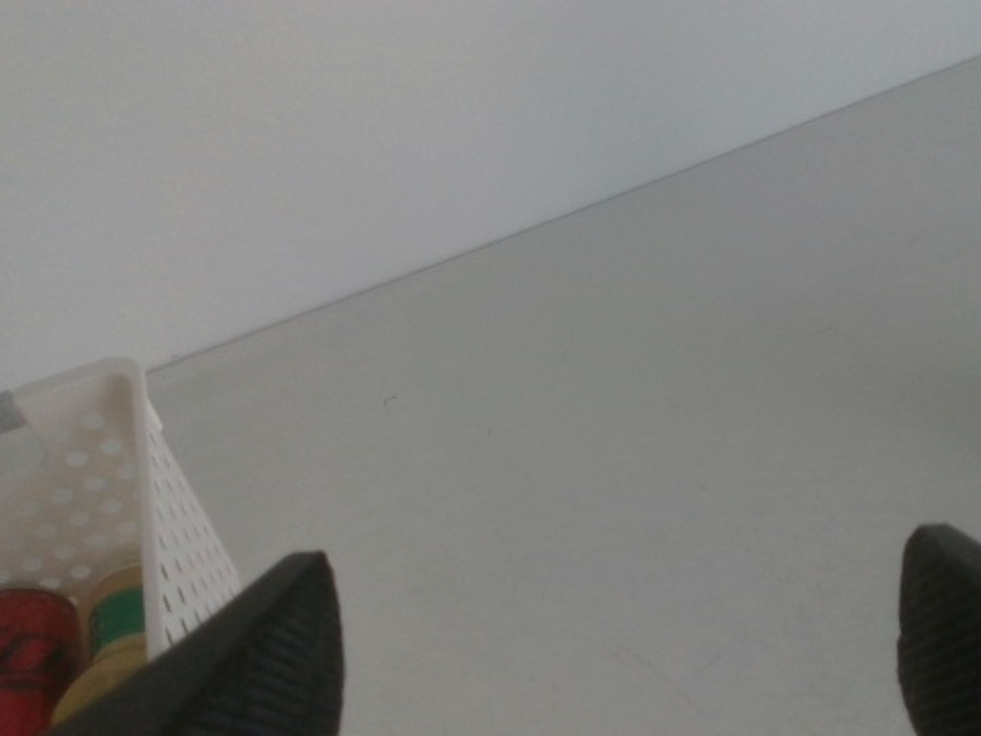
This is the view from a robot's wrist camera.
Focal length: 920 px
Horizontal direction the yellow-capped bottle located at column 113, row 626 must be moved in the image to align with the gripper: right.
Increasing the gripper's distance from the can located at column 3, row 638 requires a lateral move to the right.
